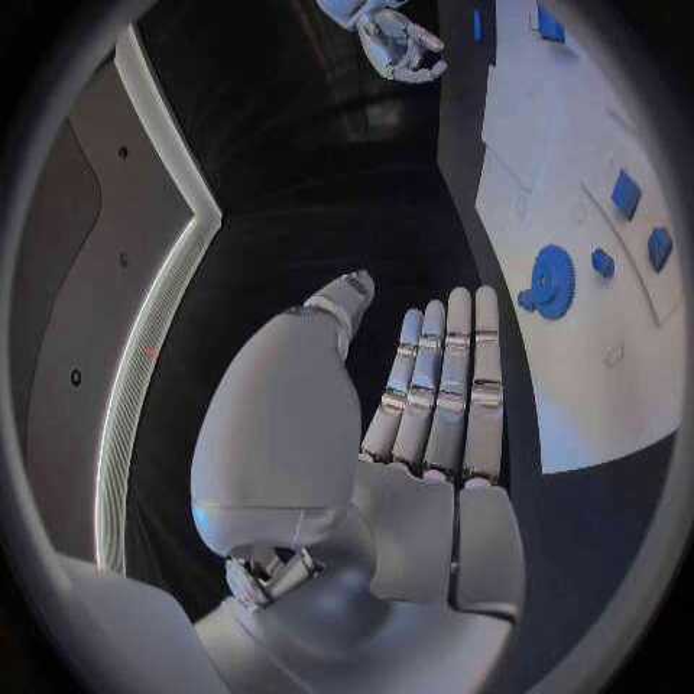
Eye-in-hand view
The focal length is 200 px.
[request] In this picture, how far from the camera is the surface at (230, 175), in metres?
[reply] It's 1.024 metres away.
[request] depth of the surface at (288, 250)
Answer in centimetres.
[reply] 98.9 centimetres from the camera.
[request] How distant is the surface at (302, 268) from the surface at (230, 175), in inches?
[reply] Around 34.6 inches.
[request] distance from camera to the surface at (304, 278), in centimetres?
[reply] It's about 90.2 centimetres away.
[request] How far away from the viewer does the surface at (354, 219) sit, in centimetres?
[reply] 96.9 centimetres or so.
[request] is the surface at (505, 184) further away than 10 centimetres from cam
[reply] Yes.
